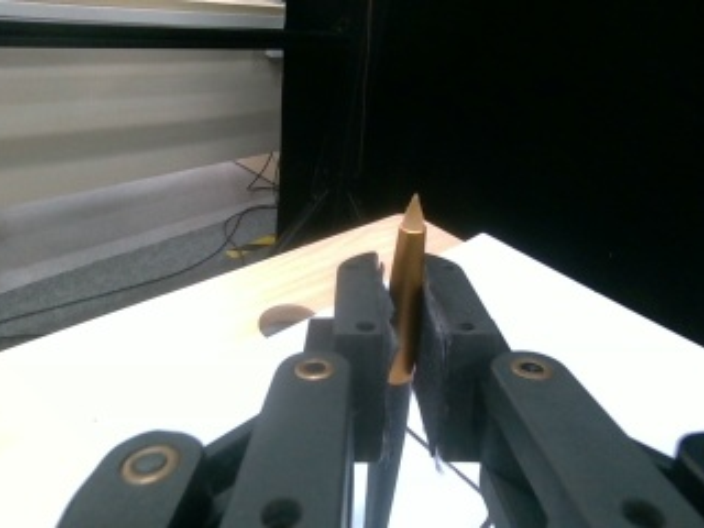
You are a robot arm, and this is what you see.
Which lies at the greater depth: the pen at pixel <408, 289> or the point at <12, 192>?
The point at <12, 192>
Which is at less depth: the point at <608, 190> or the point at <245, 108>?
The point at <608, 190>
What's the depth of the point at <135, 381> in this frame (millimetres)?
About 303 mm
Which is closer to the camera if you compare the point at <636, 383> and the point at <135, 201>?
The point at <636, 383>
What's the spatial distance between the pen at pixel <408, 289> and the point at <636, 383> (millimetres)?
About 330 mm
Quick one: depth of the point at <491, 40> (millimetres)?
About 1058 mm
